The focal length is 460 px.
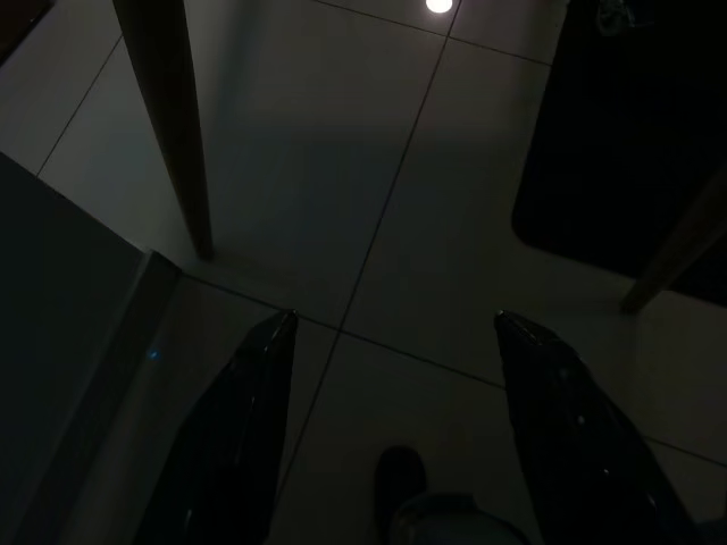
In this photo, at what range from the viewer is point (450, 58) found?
843 mm

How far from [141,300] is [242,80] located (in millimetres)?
446

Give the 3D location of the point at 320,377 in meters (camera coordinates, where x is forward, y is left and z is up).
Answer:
(0.685, 0.069, -0.158)

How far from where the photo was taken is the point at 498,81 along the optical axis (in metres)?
0.83

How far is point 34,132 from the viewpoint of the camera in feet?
2.68

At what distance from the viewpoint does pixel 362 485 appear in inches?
25.31

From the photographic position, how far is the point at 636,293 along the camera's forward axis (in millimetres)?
675

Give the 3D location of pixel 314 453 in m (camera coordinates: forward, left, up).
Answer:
(0.655, 0.076, -0.262)

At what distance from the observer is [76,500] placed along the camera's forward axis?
64.0 cm

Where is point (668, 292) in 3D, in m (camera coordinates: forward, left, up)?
(0.731, -0.489, -0.032)

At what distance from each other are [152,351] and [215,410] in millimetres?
701

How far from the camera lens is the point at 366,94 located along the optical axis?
826 millimetres

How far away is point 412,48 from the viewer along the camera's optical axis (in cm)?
84.8

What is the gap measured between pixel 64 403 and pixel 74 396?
0.02 m

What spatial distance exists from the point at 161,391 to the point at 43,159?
0.48 meters

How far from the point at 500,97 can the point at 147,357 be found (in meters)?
0.75

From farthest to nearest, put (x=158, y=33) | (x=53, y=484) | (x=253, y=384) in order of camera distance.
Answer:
(x=53, y=484), (x=158, y=33), (x=253, y=384)

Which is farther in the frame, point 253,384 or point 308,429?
point 308,429

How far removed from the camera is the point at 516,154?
80.0 cm

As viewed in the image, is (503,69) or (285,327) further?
(503,69)

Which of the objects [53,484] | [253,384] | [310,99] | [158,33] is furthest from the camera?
[310,99]

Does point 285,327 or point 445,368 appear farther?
point 445,368

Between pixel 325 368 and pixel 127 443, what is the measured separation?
31.0 cm
